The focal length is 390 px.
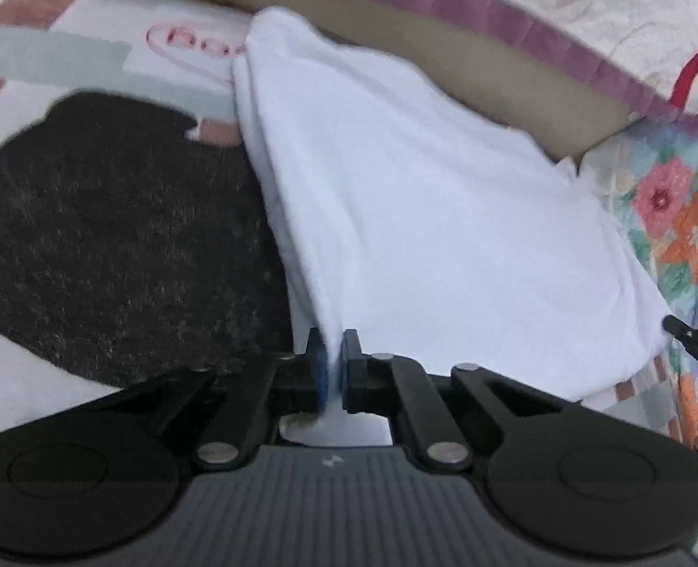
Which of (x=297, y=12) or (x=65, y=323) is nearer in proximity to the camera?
(x=65, y=323)

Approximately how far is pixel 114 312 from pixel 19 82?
0.542 feet

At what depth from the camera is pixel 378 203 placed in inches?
8.82

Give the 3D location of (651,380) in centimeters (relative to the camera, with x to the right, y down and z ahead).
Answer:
(42.5, 14.7, 42.0)

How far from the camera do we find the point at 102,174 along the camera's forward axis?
0.534ft

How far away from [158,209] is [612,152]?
669 millimetres

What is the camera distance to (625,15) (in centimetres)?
30.7

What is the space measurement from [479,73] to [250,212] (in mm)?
354

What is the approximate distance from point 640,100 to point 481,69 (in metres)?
0.258

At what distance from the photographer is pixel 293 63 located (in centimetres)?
24.4

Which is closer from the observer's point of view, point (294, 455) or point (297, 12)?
point (294, 455)

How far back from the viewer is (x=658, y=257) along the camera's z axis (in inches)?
22.56

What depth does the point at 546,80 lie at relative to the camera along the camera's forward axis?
407 mm

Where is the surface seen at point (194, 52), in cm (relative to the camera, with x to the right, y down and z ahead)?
(-11.3, -16.9, 23.8)

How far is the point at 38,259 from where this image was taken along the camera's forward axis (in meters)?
0.130

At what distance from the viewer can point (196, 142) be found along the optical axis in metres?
0.203
